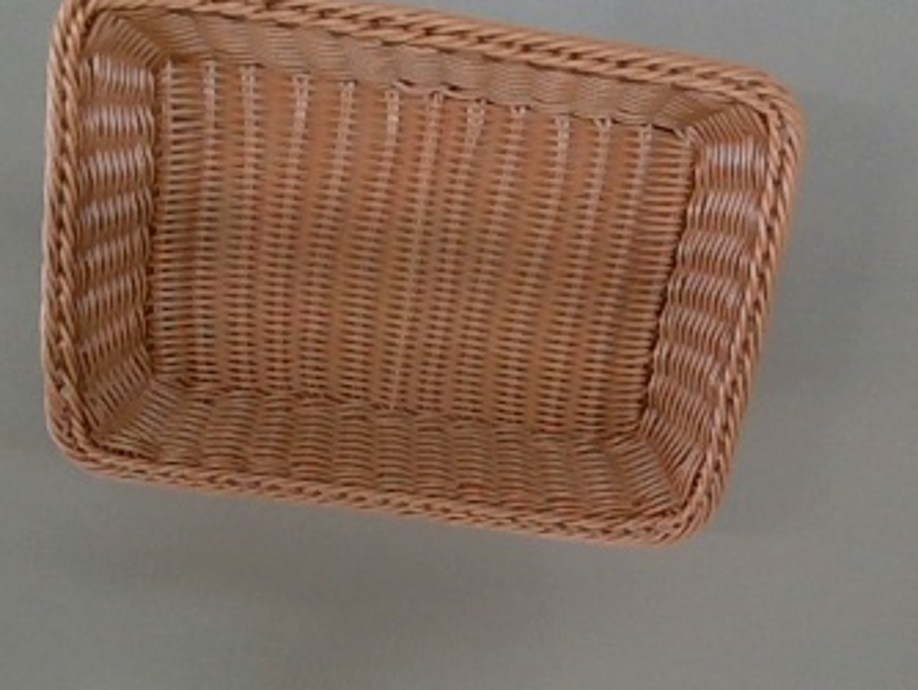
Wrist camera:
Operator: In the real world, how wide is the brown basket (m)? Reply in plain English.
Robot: I'd estimate 0.238 m.
